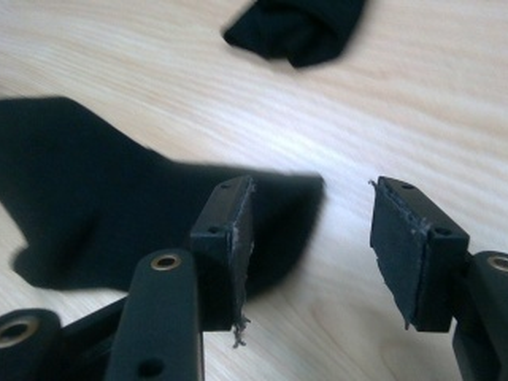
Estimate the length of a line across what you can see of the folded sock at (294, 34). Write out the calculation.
True size ~ 8.6 cm
Edge pixels: (223, 34), (353, 34)
Size in the image = 353 - 223 = 130 px
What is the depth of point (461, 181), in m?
0.156
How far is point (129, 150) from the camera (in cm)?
20.9
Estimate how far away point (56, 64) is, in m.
0.278
